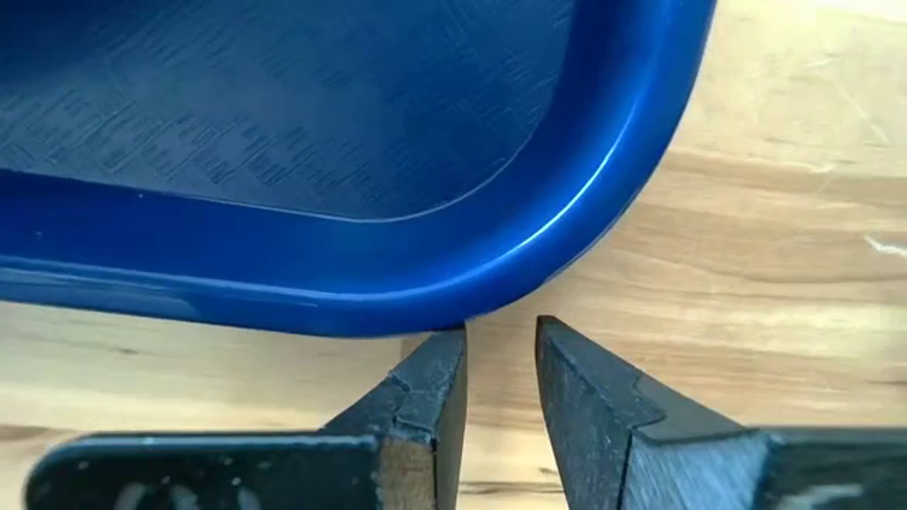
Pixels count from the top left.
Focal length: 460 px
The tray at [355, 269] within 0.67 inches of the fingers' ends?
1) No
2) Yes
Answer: 1
